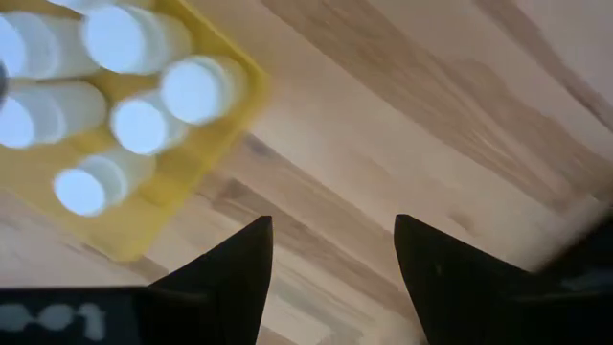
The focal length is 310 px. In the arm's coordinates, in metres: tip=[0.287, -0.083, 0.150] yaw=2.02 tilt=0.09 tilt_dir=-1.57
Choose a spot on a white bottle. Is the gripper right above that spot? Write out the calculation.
White bottle: pixel (92, 186)
Where the gripper would land: (337, 140)
Offset right in the image ≈ -0.165 m
Offset up in the image ≈ -0.018 m
Image right, in the arm's axes = (cos(yaw), sin(yaw)) = (cos(2.02), sin(2.02)) = (-0.434, 0.901)
Image up, in the arm's axes = (-sin(yaw), cos(yaw)) = (-0.901, -0.434)
Move = offset right × image right + offset up × image up = -0.165 × (-0.434, 0.901) + (-0.018) × (-0.901, -0.434) = (0.088, -0.141) m
Target = tip + move = (0.287, -0.083) + (0.088, -0.141) = (0.375, -0.224) m
Length of the move = √(0.088² + (-0.141)²) = 0.166 m
Lined up (within 0.02 m)? 0.166 ≥ 0.02, so no
